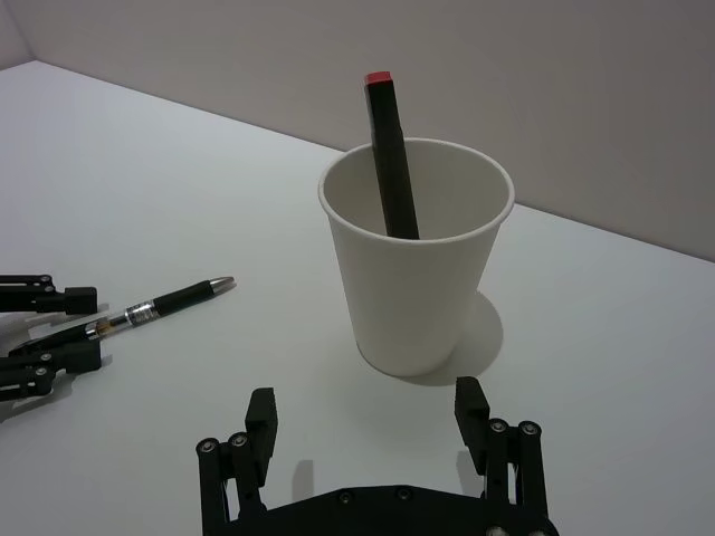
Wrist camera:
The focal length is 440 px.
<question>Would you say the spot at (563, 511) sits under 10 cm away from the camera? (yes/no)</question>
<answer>No</answer>
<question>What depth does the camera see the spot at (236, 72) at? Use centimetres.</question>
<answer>48.5 cm</answer>
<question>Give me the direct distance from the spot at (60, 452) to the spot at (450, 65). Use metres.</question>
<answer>0.376 m</answer>
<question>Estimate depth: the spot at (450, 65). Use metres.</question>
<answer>0.353 m</answer>
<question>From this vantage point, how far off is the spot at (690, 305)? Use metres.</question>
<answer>0.299 m</answer>
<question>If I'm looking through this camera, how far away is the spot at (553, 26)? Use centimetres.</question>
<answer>29.6 cm</answer>
